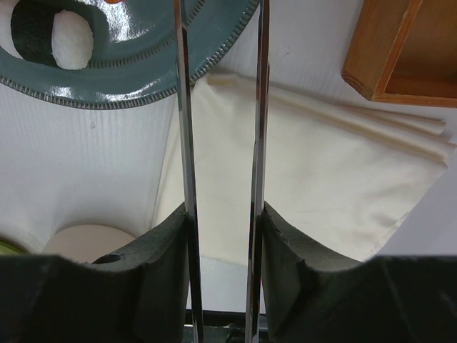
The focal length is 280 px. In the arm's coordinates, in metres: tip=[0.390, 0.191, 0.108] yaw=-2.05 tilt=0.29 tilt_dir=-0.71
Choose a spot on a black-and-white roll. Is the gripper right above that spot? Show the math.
Black-and-white roll: pixel (41, 33)
Going straight down, the gripper lands at: (218, 136)
Error right in the image ≈ -0.095 m
Error up in the image ≈ 0.076 m
Image right, in the arm's axes = (cos(yaw), sin(yaw)) = (cos(-2.05), sin(-2.05)) = (-0.461, -0.887)
Image up, in the arm's axes = (-sin(yaw), cos(yaw)) = (0.887, -0.461)
Move = error right × image right + error up × image up = -0.095 × (-0.461, -0.887) + 0.076 × (0.887, -0.461) = (0.111, 0.049) m
Target = tip + move = (0.390, 0.191) + (0.111, 0.049) = (0.501, 0.240) m
Length of the move = √(0.111² + 0.049²) = 0.121 m
Lined up (within 0.02 m)? 0.121 ≥ 0.02, so no
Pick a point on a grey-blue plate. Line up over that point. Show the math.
Grey-blue plate: pixel (131, 71)
Going straight down, the gripper lands at: (218, 136)
Error right in the image ≈ -0.057 m
Error up in the image ≈ 0.049 m
Image right, in the arm's axes = (cos(yaw), sin(yaw)) = (cos(-2.05), sin(-2.05)) = (-0.461, -0.887)
Image up, in the arm's axes = (-sin(yaw), cos(yaw)) = (0.887, -0.461)
Move = error right × image right + error up × image up = -0.057 × (-0.461, -0.887) + 0.049 × (0.887, -0.461) = (0.070, 0.028) m
Target = tip + move = (0.390, 0.191) + (0.070, 0.028) = (0.460, 0.219) m
Length of the move = √(0.070² + 0.028²) = 0.075 m
Lined up before moving (within 0.02 m)? 0.075 ≥ 0.02, so no
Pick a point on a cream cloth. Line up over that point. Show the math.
Cream cloth: pixel (348, 171)
Going straight down, the gripper lands at: (218, 136)
Error right in the image ≈ 0.108 m
Error up in the image ≈ -0.034 m
Image right, in the arm's axes = (cos(yaw), sin(yaw)) = (cos(-2.05), sin(-2.05)) = (-0.461, -0.887)
Image up, in the arm's axes = (-sin(yaw), cos(yaw)) = (0.887, -0.461)
Move = error right × image right + error up × image up = 0.108 × (-0.461, -0.887) + (-0.034) × (0.887, -0.461) = (-0.080, -0.080) m
Target = tip + move = (0.390, 0.191) + (-0.080, -0.080) = (0.310, 0.111) m
Length of the move = √((-0.080)² + (-0.080)²) = 0.113 m
Lined up before moving (within 0.02 m)? 0.113 ≥ 0.02, so no
